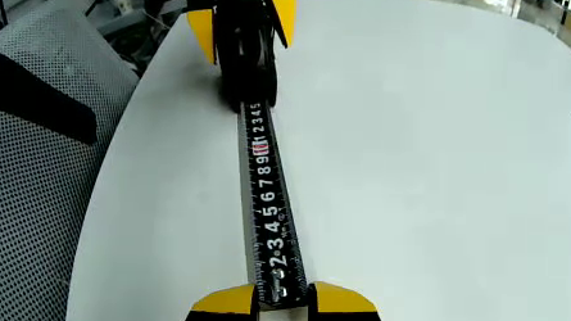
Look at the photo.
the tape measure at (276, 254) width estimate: 24 millimetres
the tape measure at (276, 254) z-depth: 128 millimetres
